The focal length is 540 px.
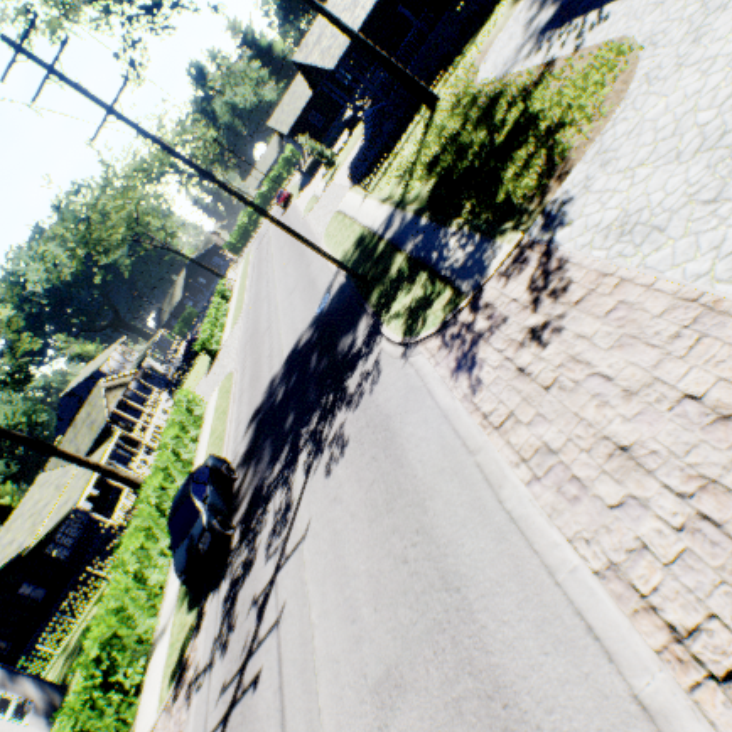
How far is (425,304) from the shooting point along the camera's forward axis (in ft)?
42.1

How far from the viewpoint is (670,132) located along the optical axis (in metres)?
8.45

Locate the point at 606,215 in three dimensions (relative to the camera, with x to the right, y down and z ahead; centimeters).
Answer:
(391, -248, 876)

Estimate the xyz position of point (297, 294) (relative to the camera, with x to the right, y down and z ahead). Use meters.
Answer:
(-3.61, -3.78, 27.88)

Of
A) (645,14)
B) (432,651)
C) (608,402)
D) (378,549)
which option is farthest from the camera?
(645,14)

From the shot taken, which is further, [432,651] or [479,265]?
[479,265]

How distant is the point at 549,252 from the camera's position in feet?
31.6

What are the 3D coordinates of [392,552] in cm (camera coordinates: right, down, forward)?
(41, 302, 899)

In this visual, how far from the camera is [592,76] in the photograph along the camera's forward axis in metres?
11.6

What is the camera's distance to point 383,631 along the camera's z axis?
8162 millimetres

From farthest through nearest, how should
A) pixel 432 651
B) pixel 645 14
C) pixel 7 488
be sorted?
pixel 7 488 → pixel 645 14 → pixel 432 651

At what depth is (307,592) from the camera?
1069 cm

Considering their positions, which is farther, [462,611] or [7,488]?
[7,488]

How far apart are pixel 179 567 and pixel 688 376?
14.5 meters

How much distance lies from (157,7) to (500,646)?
2594 cm

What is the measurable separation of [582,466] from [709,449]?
4.76 feet

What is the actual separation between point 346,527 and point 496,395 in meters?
4.14

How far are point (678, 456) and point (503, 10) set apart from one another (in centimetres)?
2328

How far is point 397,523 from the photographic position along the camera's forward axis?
30.4 feet

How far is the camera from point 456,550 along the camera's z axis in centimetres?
771

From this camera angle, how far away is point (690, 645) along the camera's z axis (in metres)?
4.69

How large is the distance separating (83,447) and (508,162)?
42.7 m

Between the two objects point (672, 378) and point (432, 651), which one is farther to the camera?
point (432, 651)
